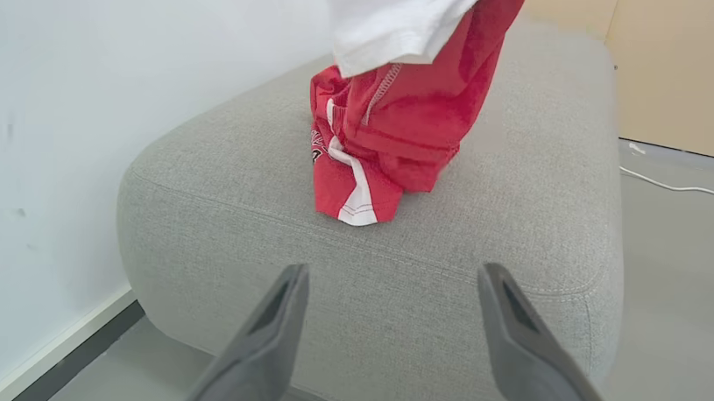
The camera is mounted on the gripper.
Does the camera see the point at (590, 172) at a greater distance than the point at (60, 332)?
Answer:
no
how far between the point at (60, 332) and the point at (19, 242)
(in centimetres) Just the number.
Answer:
15.1
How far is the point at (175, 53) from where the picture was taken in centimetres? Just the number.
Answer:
69.9
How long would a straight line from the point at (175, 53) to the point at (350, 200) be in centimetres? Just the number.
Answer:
45.6
